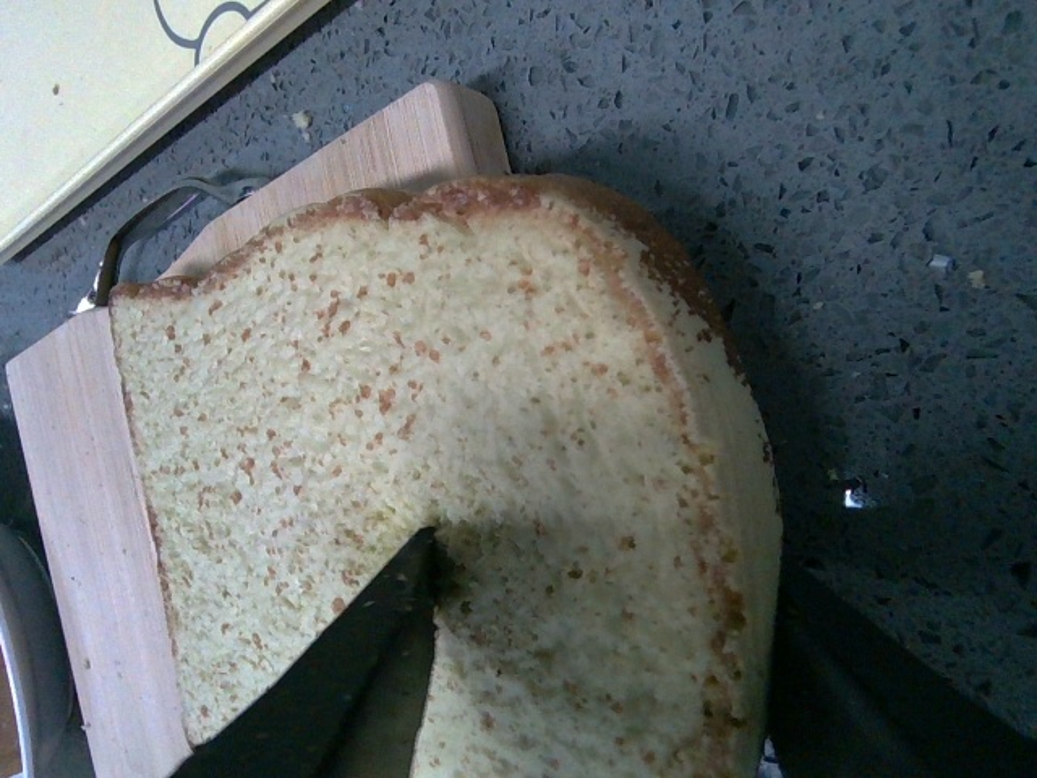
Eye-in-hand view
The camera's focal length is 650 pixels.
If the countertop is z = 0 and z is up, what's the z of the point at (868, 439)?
about 0.0 centimeters
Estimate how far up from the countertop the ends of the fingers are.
about 1.8 centimeters
